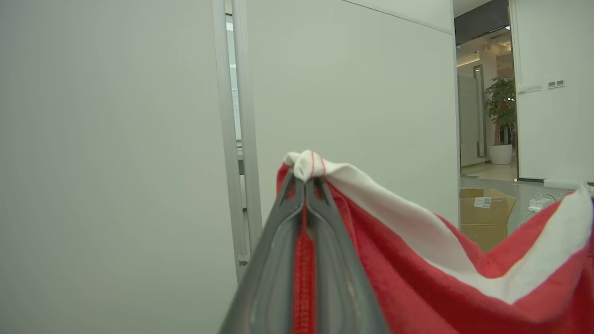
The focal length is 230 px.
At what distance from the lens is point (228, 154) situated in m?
0.577

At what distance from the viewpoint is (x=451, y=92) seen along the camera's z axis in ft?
3.397

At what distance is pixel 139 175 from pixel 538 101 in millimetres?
4630

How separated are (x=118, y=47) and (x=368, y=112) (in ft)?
2.357

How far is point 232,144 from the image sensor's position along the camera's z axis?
0.581m

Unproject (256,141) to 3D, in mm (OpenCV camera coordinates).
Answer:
(-107, -47, 612)

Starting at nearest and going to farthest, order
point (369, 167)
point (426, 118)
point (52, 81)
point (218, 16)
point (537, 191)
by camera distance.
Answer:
point (52, 81)
point (218, 16)
point (369, 167)
point (426, 118)
point (537, 191)

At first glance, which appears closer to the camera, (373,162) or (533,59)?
(373,162)

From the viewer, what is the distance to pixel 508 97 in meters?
3.629

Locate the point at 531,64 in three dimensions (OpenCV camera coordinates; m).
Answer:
(3.318, -1.342, 3.027)

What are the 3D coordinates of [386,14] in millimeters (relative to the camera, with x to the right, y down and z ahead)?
(337, -542, 834)

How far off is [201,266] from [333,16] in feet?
2.710

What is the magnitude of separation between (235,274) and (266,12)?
2.347 feet

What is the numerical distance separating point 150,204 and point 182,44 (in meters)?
0.379

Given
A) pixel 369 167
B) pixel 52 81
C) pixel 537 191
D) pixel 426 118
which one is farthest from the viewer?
pixel 537 191

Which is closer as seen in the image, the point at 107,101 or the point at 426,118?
the point at 107,101

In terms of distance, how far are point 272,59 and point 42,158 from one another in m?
0.553

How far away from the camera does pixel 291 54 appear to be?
2.159ft

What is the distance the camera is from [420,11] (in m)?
0.926

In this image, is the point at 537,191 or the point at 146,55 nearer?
the point at 146,55

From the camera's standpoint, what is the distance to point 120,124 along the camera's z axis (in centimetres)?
47.4

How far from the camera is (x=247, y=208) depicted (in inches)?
23.78

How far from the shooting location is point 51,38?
416 millimetres
